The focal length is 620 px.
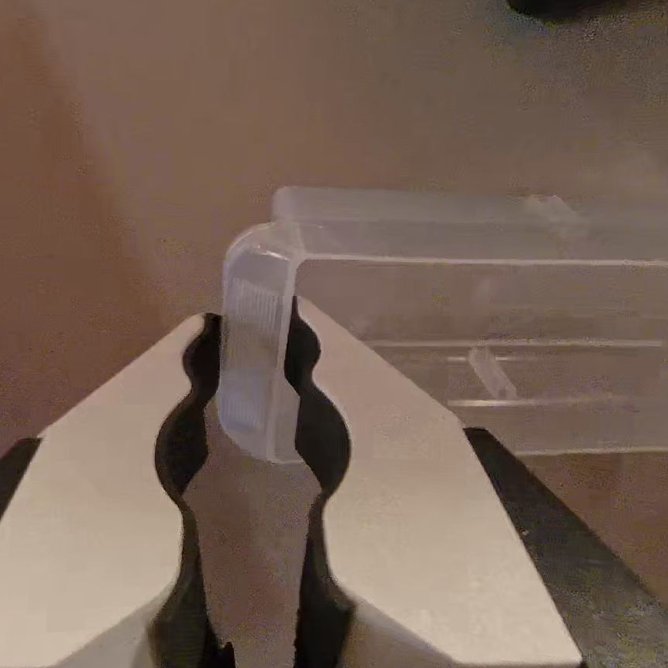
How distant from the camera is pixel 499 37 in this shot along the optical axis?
8.70 inches

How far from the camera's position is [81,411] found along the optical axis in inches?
3.73

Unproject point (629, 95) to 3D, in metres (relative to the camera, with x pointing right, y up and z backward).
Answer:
(0.093, 0.076, -0.226)

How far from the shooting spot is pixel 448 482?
0.088 metres

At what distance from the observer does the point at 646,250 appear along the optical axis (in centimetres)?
16.8

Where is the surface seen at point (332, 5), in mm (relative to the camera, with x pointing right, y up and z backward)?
(-4, 105, -212)

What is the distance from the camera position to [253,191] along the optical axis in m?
0.201

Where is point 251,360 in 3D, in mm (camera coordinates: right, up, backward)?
(-20, -7, -137)

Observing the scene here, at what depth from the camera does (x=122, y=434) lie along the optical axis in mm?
90

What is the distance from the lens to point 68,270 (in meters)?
0.187

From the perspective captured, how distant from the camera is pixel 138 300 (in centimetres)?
19.0

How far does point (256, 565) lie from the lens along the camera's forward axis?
18.7 cm
